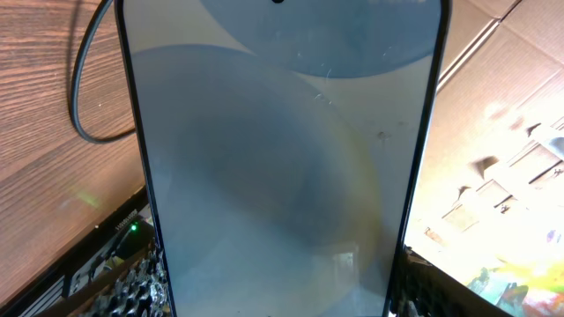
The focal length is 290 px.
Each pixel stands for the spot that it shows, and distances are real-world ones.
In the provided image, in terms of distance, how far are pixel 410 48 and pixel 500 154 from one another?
92.9 centimetres

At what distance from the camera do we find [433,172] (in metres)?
0.863

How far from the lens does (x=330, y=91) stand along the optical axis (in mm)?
71

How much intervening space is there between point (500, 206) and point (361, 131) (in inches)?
40.80

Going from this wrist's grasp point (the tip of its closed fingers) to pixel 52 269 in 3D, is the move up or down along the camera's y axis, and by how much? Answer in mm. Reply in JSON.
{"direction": "down", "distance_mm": 99}

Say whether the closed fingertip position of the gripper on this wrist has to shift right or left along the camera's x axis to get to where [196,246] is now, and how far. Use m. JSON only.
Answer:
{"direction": "left", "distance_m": 0.026}

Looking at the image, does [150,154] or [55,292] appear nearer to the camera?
[150,154]

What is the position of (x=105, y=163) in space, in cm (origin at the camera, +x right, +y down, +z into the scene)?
(-19.9, 0.5, 31.9)

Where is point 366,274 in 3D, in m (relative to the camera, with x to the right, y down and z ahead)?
(0.026, 0.036, 0.088)

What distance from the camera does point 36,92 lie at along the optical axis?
0.183 m

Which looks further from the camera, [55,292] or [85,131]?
[55,292]

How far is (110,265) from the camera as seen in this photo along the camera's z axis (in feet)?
1.293

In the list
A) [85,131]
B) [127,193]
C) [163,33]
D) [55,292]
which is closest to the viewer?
[163,33]

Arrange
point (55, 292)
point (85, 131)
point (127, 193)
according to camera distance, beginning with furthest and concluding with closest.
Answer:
point (127, 193)
point (55, 292)
point (85, 131)

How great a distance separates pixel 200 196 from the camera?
0.082 meters

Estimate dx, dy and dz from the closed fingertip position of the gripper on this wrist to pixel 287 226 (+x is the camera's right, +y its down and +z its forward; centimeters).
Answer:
(0.2, -1.4, -1.1)

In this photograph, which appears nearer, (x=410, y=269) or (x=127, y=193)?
(x=410, y=269)

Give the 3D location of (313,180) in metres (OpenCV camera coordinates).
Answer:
(0.008, 0.006, 0.079)

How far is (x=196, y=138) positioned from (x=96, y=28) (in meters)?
0.165

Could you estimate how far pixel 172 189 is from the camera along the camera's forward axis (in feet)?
0.267

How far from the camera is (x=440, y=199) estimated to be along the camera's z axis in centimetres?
90.2

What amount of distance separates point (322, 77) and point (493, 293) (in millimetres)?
1339

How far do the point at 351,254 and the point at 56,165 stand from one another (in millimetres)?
267

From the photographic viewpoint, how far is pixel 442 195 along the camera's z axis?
0.894 metres

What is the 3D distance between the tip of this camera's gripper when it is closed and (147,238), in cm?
39.7

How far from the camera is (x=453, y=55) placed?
70.4cm

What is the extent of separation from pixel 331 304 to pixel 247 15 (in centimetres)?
8.9
